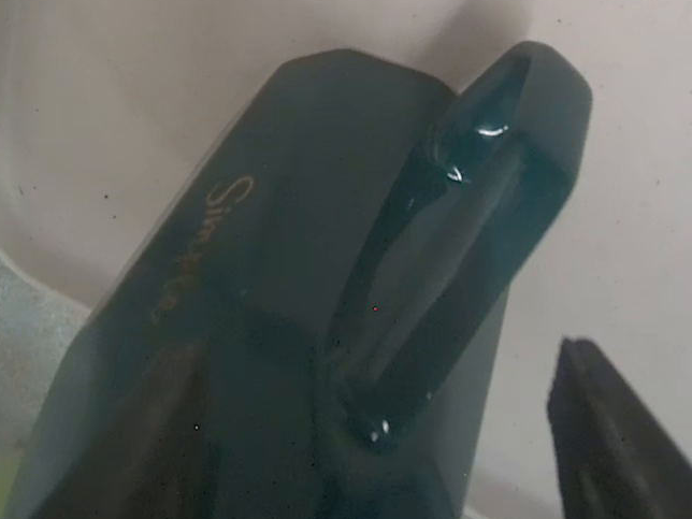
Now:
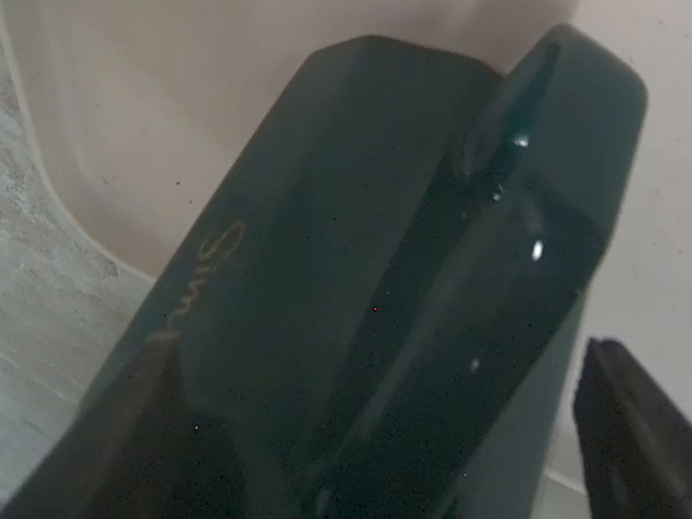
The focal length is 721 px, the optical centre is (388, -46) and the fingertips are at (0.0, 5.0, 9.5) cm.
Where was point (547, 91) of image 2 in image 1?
[525, 80]
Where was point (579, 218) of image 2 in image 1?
[555, 169]
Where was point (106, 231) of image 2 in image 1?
[15, 245]
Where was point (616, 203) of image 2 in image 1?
[575, 171]
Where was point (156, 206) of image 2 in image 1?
[72, 222]
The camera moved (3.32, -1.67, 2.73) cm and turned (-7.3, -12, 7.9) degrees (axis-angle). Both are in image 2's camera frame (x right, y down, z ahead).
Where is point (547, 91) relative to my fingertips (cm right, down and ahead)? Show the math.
In image 1: (525, 80)
Lens distortion: small
With the camera's turn undone = (525, 80) rotated by (7.3, 12, -7.9) degrees = (698, -40)
Parallax in x = 698 − 547 = 151 px
Pixels from centre = 698 − 388 = 310 px
Depth = (focal length × move right − pixels from centre × move ahead) / parallax = (721 × 3.32 − 310 × 2.73) / 151 = (2393.72 − 846.3) / 151 = 1547.42 / 151 = 10.2 cm
Right of the camera = (x − centre x) × depth / focal length = (547 − 388) × 10.2 / 721 = 2.2 cm
Down from the camera = (y − centre y) × depth / focal length = (91 − (-46)) × 10.2 / 721 = 1.9 cm
Offset = (right, down, depth) − fingertips = (2.2, 1.9, 10.2) − (0.0, 5.0, 9.5) = (2.2, -3.1, 0.7) cm
Is that point where the fingertips would close? no
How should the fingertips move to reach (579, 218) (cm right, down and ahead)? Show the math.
In image 1: (555, 169)
Lens distortion: small
With the camera's turn undone = (555, 169) rotated by (7.3, 12, -7.9) degrees = (741, 48)
Parallax in y = 48 − 218 = -170 px
Pixels from centre = 48 − (-46) = 94 px
Depth = (focal length × move down − pixels from centre × move ahead) / parallax = (721 × (-1.67) − 94 × 2.73) / (-170) = (-1204.07 − 256.62) / (-170) = -1460.69 / (-170) = 8.6 cm
Right of the camera ≈ 2.3 cm
Down from the camera ≈ 2.9 cm
Offset = (right, down, depth) − fingertips = (2.3, 2.9, 8.6) − (0.0, 5.0, 9.5) = (2.3, -2.1, -0.9) cm
Is that point where the fingertips would close? no
